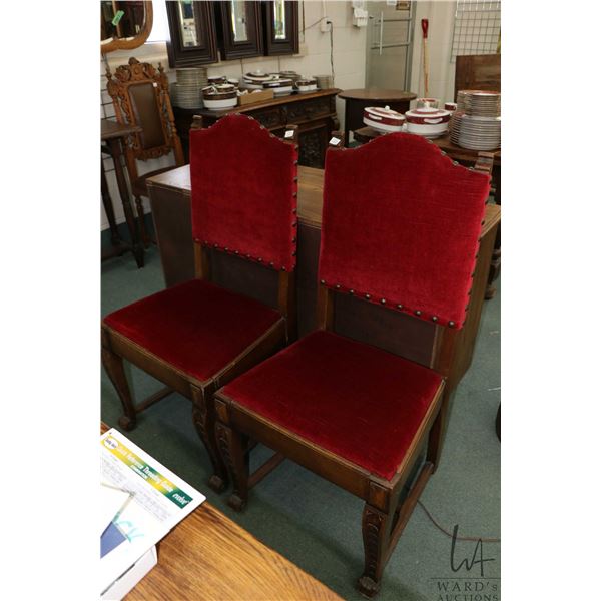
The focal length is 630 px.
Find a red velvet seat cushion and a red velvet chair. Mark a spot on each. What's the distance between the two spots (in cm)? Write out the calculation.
Red velvet seat cushion: at (343, 397), depth ≈ 135.4 cm
Red velvet chair: at (360, 382), depth ≈ 139.3 cm
Gap across the image ≈ 4.9 cm
Depth gap = 139.3 - 135.4 = 3.9 cm
Straight-line distance = √(gap across the image² + depth gap²) = √(4.9² + 3.9²) = 6.3 cm
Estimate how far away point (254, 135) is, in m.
1.554
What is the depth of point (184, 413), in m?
1.906
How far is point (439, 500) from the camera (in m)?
1.602
